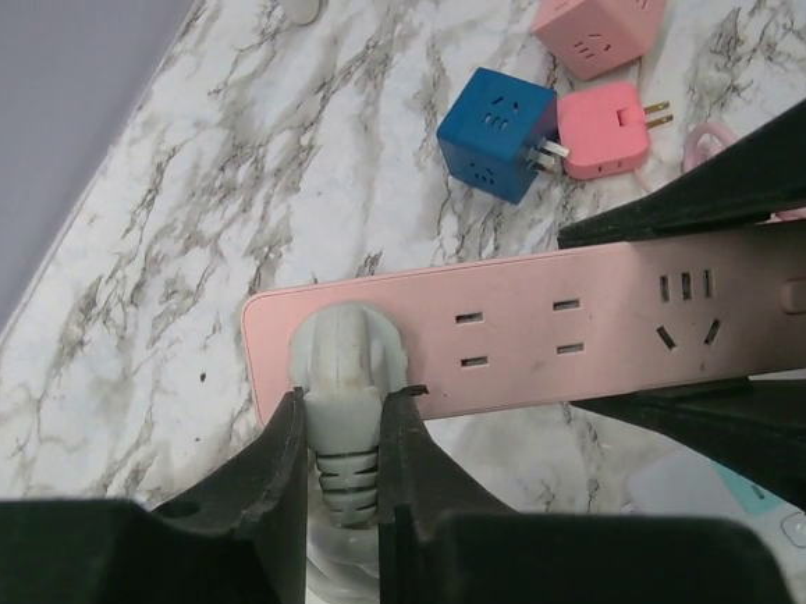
> Nudging the pink plug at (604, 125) sideways with fingers on its left side in the camera's view: away from the gripper or toward the gripper?
Away from the gripper.
> To set a cup down right next to the pink plug, which side of the image should it go on, left or right?
Right.
> Is the gripper's horizontal pixel coordinate smaller or larger than the blue cube socket's, when x is measured from the left edge of the camera image?
Smaller.
